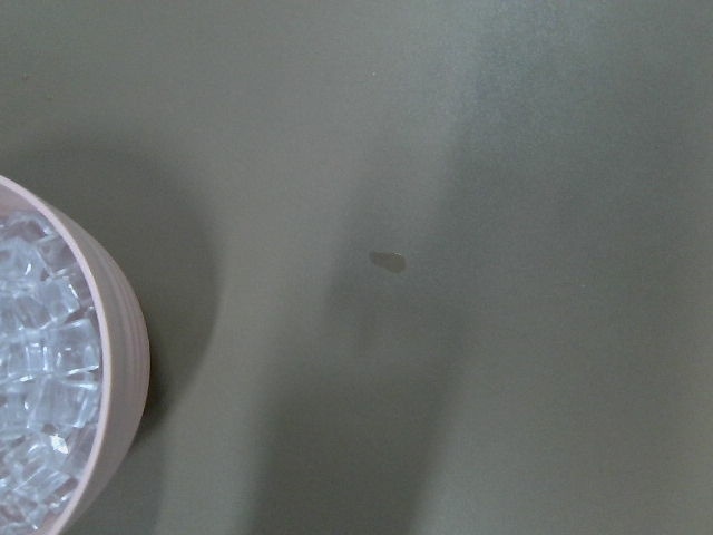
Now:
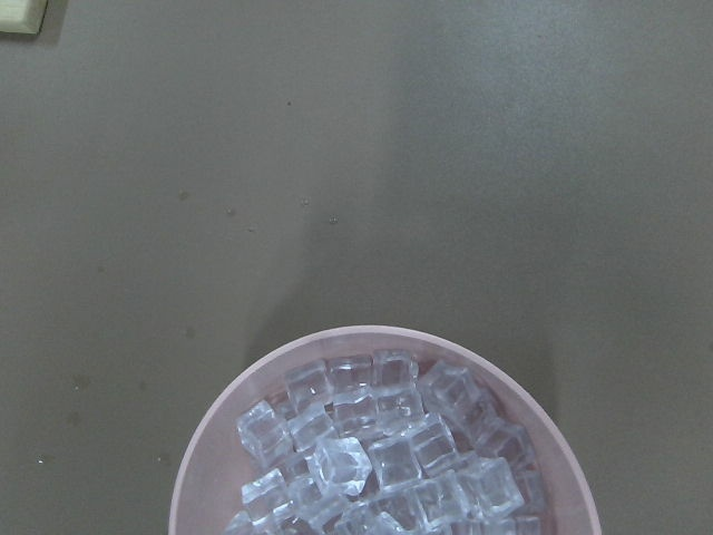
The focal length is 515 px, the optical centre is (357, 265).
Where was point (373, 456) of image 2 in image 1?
out of view
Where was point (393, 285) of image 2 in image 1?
[91, 166]
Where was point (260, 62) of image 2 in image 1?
out of view
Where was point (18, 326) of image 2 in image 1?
out of view
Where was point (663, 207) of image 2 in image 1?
[349, 113]
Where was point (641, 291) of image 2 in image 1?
[314, 193]
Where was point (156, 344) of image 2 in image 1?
out of view
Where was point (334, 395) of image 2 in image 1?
out of view
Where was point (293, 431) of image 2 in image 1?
out of view
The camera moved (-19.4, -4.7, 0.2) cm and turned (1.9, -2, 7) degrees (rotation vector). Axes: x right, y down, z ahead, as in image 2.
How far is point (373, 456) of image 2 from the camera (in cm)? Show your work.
In image 1: out of view, so can't triangulate
Estimated depth ≈ 27.1 cm
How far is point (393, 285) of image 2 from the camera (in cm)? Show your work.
In image 1: (91, 166)
Lens distortion: small
Corrected for the turn = (91, 166) rotated by (-1.9, 2, -7) degrees = (106, 216)
Shift in x = 106 - 393 = -287 px
Pixels from centre = 106 - 357 = -251 px
Depth = (focal length * move right - pixels from centre * move ahead) / shift = (515 * (-19.4) - (-251) * 0.2) / (-287) = (-9991 - (-50.2)) / (-287) = -9940.8 / (-287) = 34.6 cm
